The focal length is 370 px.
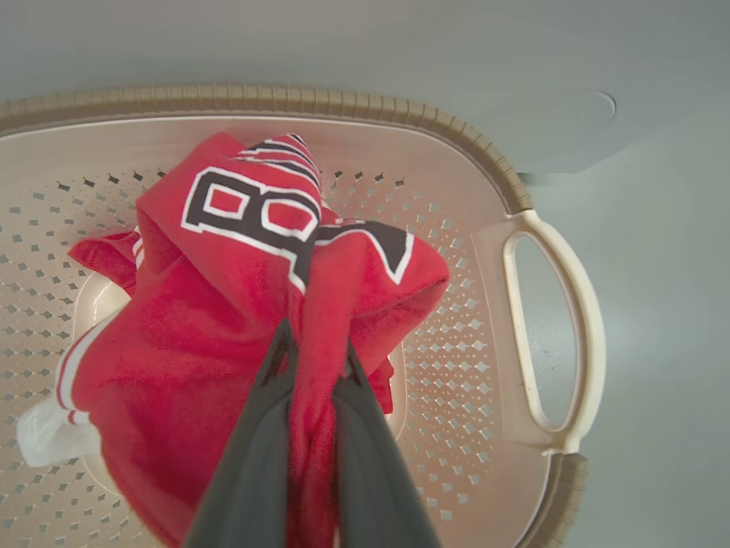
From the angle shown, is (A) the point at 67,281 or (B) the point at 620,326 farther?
(B) the point at 620,326

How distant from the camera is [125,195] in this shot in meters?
0.20

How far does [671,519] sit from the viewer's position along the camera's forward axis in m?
0.39

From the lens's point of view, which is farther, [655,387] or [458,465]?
[655,387]

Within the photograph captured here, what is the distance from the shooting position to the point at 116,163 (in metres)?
0.18

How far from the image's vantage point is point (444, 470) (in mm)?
202

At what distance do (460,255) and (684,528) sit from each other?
16.09 inches

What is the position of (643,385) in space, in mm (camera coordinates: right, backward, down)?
(264, -391, 106)

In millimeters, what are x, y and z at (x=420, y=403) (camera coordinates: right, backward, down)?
(34, -242, 80)

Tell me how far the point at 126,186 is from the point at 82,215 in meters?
0.04

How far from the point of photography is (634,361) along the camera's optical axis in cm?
39.0

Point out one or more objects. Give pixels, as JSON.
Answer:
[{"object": "basket", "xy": [197, 98]}, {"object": "clothes", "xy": [197, 336]}]

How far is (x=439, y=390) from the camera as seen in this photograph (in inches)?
9.03

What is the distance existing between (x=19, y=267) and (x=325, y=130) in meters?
0.19

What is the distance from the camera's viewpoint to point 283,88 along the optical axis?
0.561 feet

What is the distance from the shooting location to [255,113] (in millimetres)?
174

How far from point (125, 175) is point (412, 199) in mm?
161
